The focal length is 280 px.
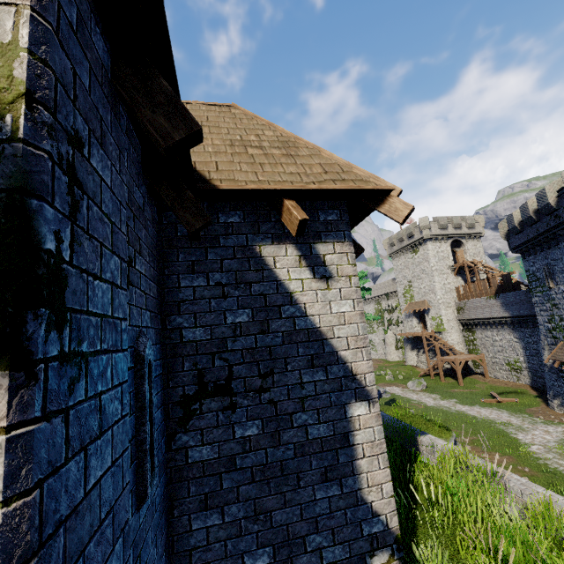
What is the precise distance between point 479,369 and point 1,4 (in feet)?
159

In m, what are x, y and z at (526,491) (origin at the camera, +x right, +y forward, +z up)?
(5.45, 6.29, -4.66)

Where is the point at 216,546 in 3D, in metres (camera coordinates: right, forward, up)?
(-0.80, 3.43, -3.22)

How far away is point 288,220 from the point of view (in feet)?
12.9

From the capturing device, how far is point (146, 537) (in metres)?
2.55

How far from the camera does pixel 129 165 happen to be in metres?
2.83

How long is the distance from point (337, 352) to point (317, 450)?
1.36 metres

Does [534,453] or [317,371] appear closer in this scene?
[317,371]

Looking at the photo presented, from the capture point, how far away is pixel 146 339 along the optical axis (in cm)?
277

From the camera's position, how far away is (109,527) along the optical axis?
1340 millimetres

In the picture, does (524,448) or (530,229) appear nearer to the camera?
(524,448)

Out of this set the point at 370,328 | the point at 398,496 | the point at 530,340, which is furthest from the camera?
the point at 370,328

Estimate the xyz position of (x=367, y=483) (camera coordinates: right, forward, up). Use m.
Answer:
(1.19, 3.92, -2.80)

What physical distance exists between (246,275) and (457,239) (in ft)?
161

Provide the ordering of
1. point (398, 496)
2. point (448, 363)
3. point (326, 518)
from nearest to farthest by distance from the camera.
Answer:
point (326, 518), point (398, 496), point (448, 363)

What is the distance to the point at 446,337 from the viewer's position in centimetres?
4053

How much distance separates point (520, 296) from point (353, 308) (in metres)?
34.5

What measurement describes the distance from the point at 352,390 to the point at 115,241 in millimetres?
3663

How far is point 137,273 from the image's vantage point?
282 centimetres

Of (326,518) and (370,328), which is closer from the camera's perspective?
(326,518)

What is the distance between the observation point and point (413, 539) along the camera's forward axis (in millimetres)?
5160

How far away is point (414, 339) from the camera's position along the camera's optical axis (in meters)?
48.2

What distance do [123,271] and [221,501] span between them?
332cm
